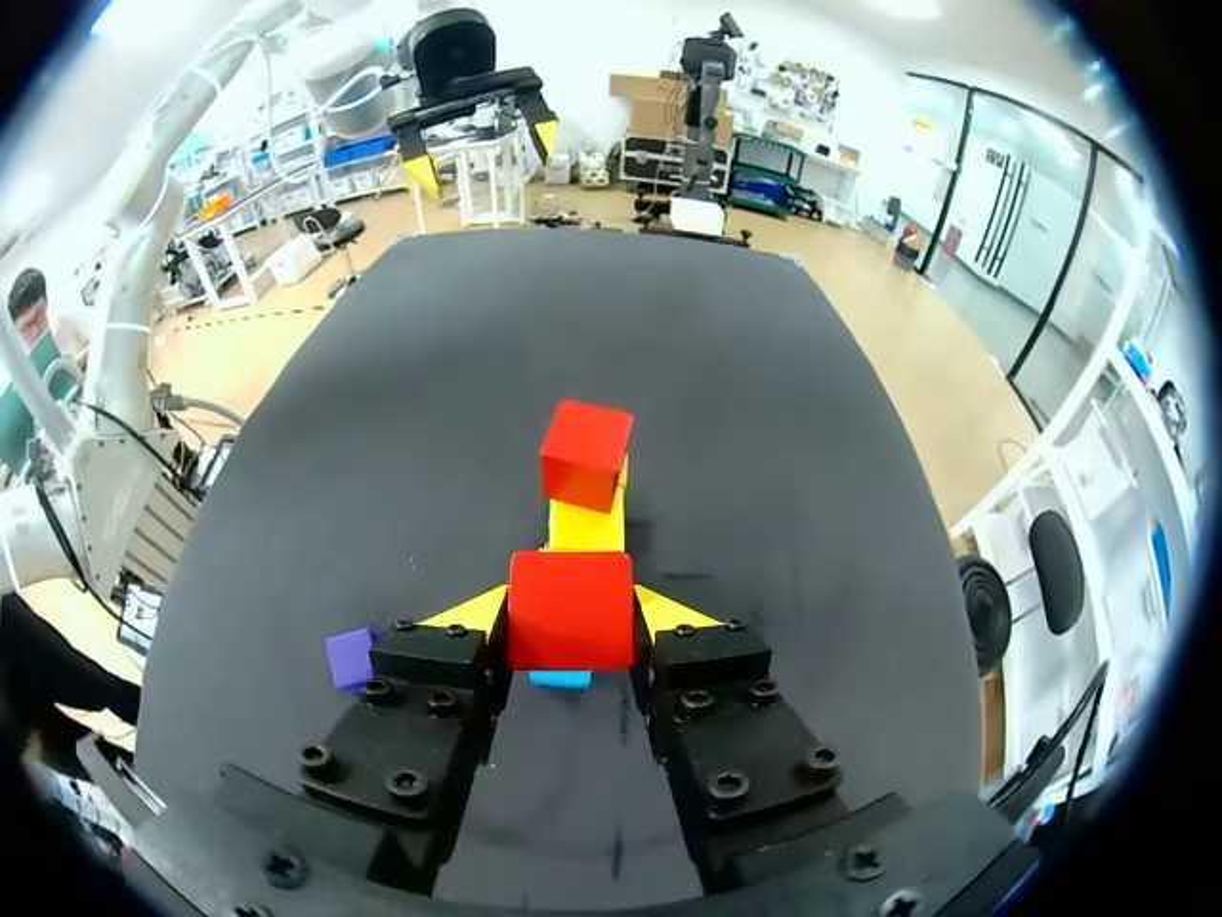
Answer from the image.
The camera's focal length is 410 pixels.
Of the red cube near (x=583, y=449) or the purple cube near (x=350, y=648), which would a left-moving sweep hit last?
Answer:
the purple cube
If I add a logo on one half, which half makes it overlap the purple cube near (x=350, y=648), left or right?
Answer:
left
